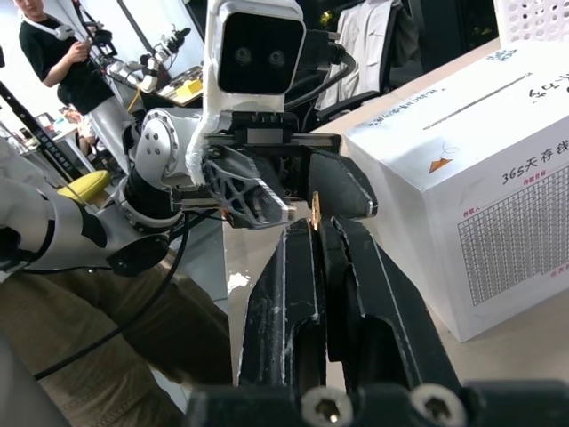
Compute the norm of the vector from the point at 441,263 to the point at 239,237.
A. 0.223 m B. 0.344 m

B.

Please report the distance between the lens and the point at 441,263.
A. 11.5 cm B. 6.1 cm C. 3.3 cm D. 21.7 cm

D.

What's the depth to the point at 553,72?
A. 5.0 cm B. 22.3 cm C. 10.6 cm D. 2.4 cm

B.

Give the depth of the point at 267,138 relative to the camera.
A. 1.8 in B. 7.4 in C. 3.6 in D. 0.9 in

B.

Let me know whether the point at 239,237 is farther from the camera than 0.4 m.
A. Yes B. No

A.

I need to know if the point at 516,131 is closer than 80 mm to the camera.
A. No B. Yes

A.

